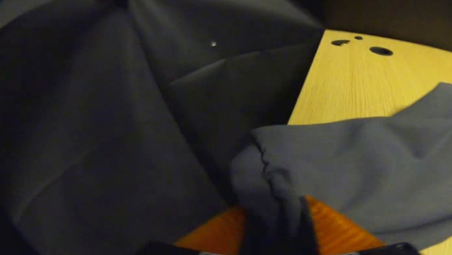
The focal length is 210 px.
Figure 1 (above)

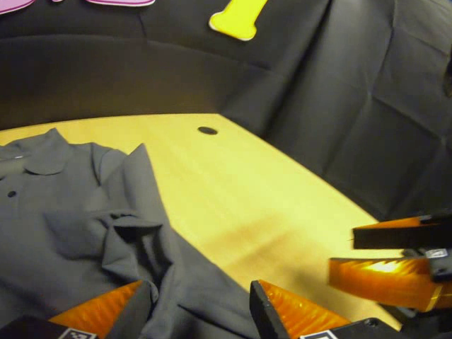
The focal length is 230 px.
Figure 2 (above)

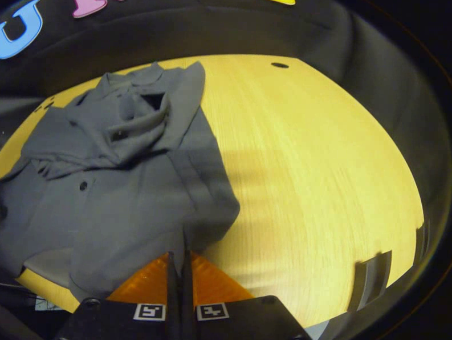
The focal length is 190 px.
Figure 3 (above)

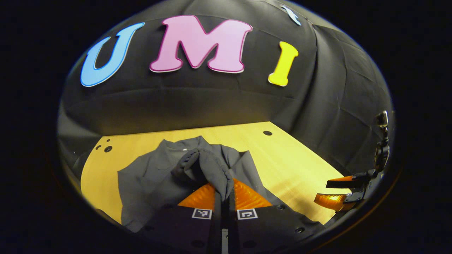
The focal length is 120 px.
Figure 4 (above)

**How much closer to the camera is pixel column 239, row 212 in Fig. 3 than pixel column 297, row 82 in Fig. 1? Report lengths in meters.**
0.36 meters

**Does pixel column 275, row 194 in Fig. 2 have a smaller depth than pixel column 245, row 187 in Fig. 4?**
no

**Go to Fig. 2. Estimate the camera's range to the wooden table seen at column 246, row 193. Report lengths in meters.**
0.42 meters

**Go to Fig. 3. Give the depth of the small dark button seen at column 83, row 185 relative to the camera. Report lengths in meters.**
0.20 meters

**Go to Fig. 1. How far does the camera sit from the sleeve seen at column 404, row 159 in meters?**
0.13 meters

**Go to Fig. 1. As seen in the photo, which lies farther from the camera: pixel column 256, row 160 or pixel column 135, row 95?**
pixel column 135, row 95

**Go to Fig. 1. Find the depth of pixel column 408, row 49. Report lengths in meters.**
0.32 meters

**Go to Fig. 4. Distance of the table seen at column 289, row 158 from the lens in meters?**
0.44 meters

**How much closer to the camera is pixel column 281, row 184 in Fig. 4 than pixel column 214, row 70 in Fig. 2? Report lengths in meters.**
0.26 meters

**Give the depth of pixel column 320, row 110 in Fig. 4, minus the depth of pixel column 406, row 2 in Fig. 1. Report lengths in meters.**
0.27 meters

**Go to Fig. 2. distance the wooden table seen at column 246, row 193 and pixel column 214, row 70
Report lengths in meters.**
0.41 meters

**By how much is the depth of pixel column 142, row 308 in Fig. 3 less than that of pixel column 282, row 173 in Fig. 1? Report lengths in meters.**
0.10 meters

